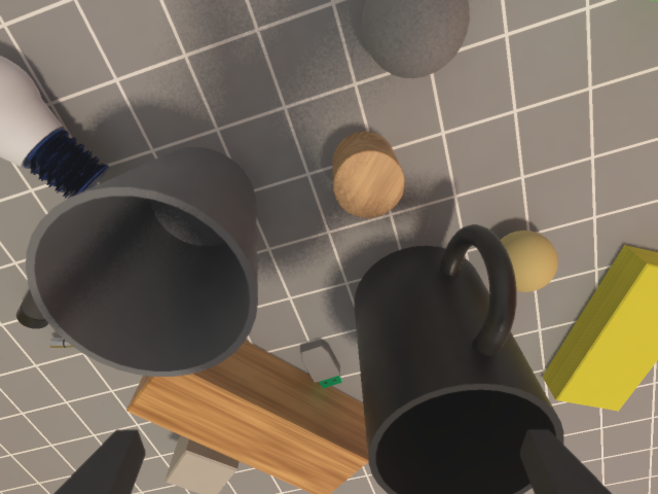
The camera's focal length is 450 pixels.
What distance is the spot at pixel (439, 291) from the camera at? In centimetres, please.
22 cm
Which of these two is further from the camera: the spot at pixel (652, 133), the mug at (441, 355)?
the spot at pixel (652, 133)
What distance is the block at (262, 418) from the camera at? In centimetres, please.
26 cm
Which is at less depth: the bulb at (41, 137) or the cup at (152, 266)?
the bulb
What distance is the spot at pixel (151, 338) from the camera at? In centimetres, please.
20 cm
